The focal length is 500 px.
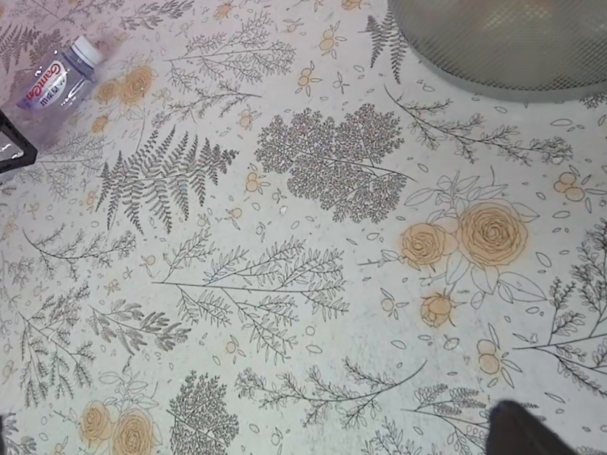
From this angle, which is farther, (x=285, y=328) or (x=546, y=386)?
(x=285, y=328)

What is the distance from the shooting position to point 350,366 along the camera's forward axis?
1.122 feet

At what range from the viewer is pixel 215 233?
1.341 feet

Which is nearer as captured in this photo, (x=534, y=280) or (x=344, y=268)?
(x=534, y=280)

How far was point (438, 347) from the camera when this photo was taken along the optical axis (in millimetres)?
326

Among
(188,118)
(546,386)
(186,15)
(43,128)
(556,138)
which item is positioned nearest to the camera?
(546,386)

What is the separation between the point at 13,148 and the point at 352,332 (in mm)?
381

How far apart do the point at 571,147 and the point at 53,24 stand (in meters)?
0.602

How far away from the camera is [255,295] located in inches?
14.97

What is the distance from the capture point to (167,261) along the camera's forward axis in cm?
41.8

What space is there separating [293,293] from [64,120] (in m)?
0.345

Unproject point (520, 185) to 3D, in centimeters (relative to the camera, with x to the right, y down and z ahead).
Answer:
(13.5, -2.7, 33.3)

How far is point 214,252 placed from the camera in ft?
1.324

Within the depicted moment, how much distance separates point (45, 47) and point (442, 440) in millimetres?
595

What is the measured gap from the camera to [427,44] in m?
0.341

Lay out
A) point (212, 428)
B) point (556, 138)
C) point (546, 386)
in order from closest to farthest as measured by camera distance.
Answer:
point (546, 386), point (556, 138), point (212, 428)

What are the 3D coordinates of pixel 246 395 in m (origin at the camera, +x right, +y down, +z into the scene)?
(-0.042, 0.106, 0.361)

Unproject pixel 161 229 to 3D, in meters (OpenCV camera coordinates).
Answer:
(-0.127, 0.000, 0.431)

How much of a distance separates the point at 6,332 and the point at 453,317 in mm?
404

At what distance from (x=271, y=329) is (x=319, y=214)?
85 mm

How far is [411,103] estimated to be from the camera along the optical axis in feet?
1.237

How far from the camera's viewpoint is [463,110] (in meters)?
0.360

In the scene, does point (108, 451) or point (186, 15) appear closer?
point (108, 451)
